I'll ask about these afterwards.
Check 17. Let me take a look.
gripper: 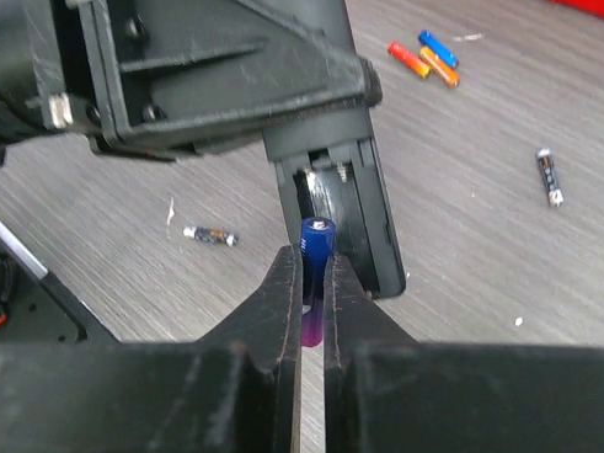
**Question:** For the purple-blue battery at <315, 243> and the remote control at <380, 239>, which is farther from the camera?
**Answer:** the remote control

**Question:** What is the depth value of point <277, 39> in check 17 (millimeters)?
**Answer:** approx. 155 millimetres

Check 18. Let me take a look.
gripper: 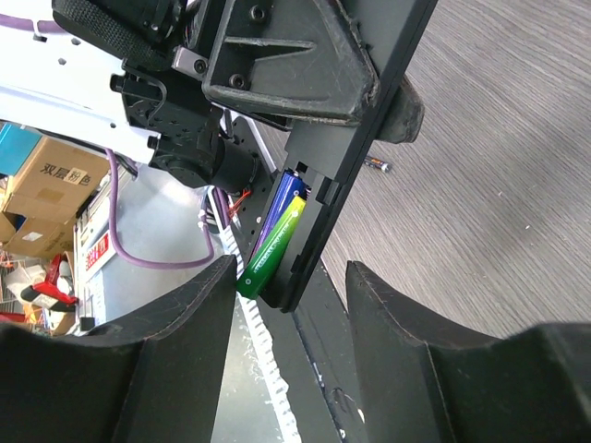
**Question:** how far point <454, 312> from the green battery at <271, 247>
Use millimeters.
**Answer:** approx. 220 millimetres

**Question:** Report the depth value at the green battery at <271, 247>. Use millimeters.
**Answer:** approx. 135 millimetres

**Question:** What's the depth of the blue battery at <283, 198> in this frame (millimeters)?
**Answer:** approx. 141 millimetres

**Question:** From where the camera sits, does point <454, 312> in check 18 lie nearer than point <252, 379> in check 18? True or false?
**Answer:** true

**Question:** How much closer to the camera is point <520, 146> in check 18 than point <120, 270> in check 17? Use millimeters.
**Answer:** 103 millimetres

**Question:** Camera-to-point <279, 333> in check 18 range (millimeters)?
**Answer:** approx. 401 millimetres

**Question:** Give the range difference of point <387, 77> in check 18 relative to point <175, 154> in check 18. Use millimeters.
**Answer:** approx. -259 millimetres

